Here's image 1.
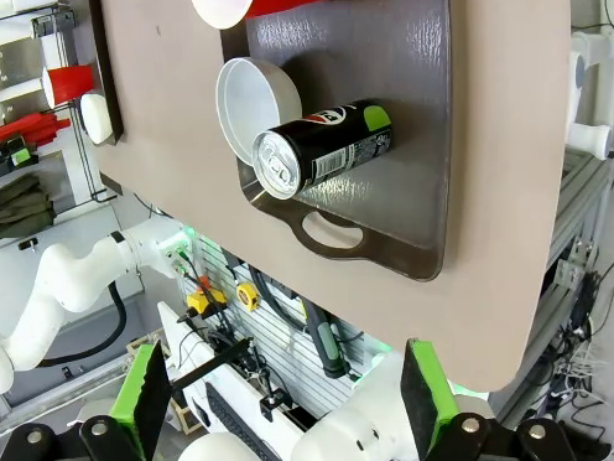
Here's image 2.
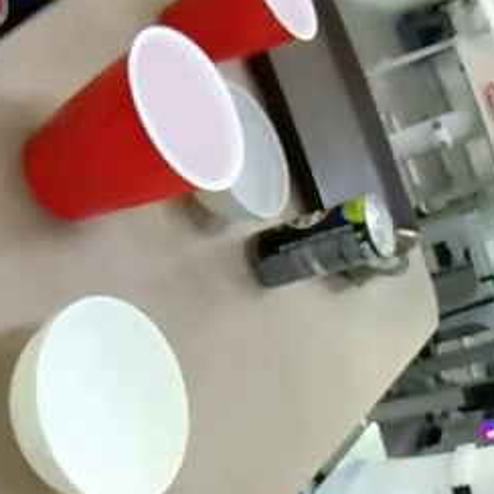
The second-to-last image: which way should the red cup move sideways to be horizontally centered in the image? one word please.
right

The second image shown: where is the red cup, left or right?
left

